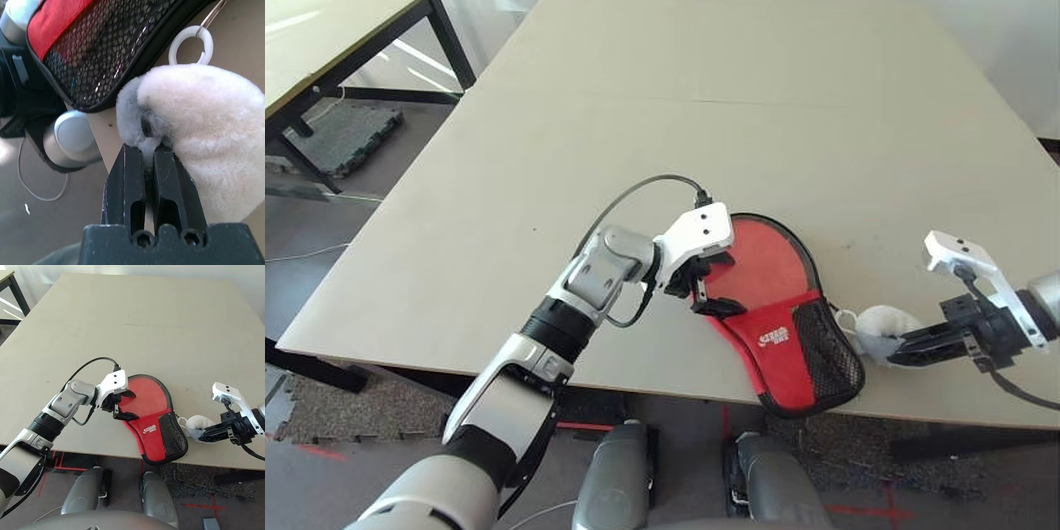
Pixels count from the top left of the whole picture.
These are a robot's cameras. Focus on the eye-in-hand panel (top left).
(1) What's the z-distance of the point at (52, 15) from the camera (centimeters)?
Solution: 15.4 centimeters
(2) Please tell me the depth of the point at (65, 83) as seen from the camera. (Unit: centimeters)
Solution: 15.4 centimeters
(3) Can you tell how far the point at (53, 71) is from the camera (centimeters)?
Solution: 15.8 centimeters
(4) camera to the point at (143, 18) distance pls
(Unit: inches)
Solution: 4.9 inches
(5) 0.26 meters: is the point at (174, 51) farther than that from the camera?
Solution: No
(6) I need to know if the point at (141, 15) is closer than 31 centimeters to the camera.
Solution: Yes
